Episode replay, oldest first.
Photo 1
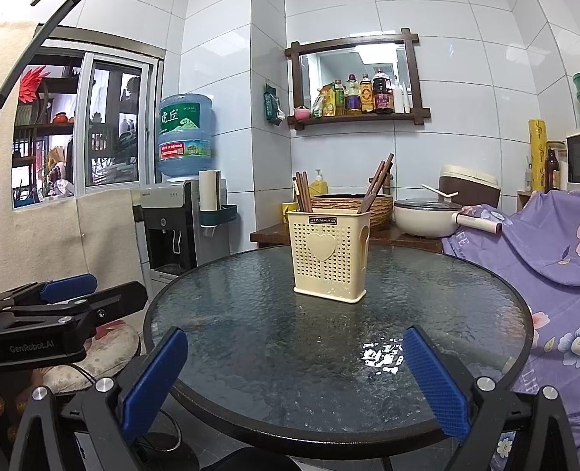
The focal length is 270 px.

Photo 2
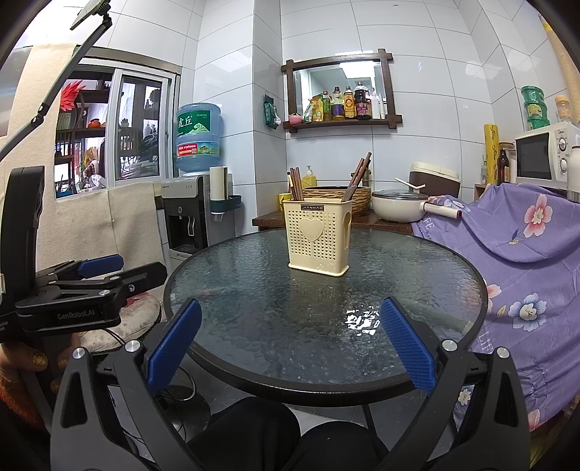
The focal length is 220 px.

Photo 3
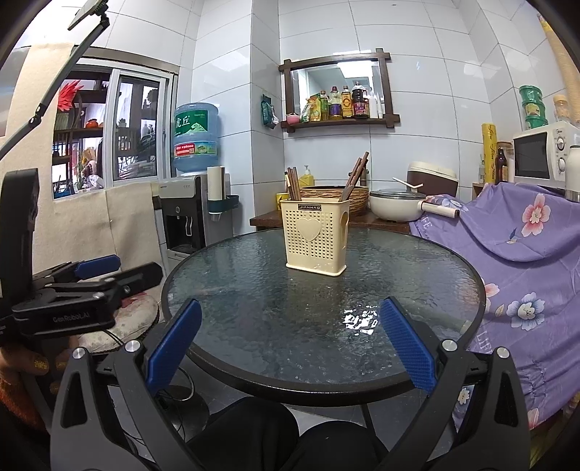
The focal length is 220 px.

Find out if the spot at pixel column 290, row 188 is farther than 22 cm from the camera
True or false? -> true
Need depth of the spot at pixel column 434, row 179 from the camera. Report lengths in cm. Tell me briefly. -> Looks like 93.7 cm.
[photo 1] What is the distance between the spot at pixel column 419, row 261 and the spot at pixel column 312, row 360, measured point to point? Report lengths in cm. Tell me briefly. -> Looks like 49.1 cm.
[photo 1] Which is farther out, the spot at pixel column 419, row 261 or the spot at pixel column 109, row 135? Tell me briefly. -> Probably the spot at pixel column 109, row 135.
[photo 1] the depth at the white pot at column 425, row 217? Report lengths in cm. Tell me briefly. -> Around 86.8 cm.
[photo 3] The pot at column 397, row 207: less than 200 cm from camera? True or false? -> true
